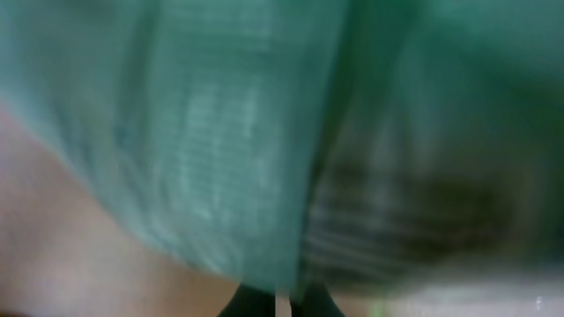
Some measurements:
In the comparison between the surface at (40, 151) and the surface at (140, 286), the closer to the camera is the surface at (40, 151).
In the comparison between the surface at (66, 79) and the surface at (109, 266), the closer to the camera is the surface at (66, 79).
The estimated depth of the surface at (63, 136) from the camera is 10.0 cm.
Measured from the camera, the surface at (32, 133) is 10.0 cm away.
